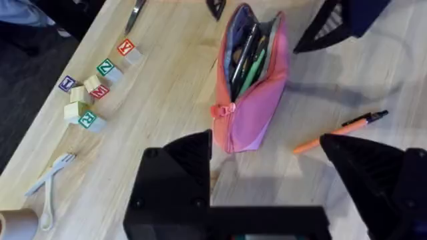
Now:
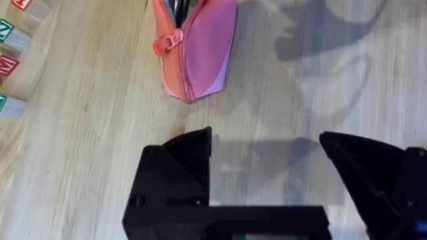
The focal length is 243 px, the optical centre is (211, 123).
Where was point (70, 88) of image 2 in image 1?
[140, 118]
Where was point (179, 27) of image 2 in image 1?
[234, 101]
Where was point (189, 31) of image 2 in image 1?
[240, 105]
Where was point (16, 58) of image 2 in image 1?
[108, 87]
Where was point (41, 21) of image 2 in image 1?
[132, 63]
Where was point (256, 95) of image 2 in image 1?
[285, 160]
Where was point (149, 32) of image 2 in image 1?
[210, 88]
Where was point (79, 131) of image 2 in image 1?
[139, 154]
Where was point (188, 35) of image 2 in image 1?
[239, 107]
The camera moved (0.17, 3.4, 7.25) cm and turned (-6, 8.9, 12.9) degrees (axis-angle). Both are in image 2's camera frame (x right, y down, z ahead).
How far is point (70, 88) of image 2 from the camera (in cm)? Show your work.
In image 1: (140, 118)
Lens distortion: small
Without the rotation = (140, 118) rotated by (6, -8.9, -12.9) degrees = (94, 113)
Disparity in y = 113 - 88 = 25 px
Pixels from centre = 113 - 123 = -10 px
Depth = (focal length × move down - pixels from centre × move ahead) / disparity = (243 × 3.4 - (-10) × 7.25) / 25 = (826.2 - (-72.5)) / 25 = 898.7 / 25 = 35.9 cm
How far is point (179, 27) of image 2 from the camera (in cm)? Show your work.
In image 1: (234, 101)
Lens distortion: small
Without the rotation = (234, 101) rotated by (6, -8.9, -12.9) degrees = (188, 75)
Disparity in y = 75 - 27 = 48 px
Pixels from centre = 75 - 123 = -48 px
Depth = (focal length × move down - pixels from centre × move ahead) / disparity = (243 × 3.4 - (-48) × 7.25) / 48 = (826.2 - (-348)) / 48 = 1174.2 / 48 = 24.5 cm
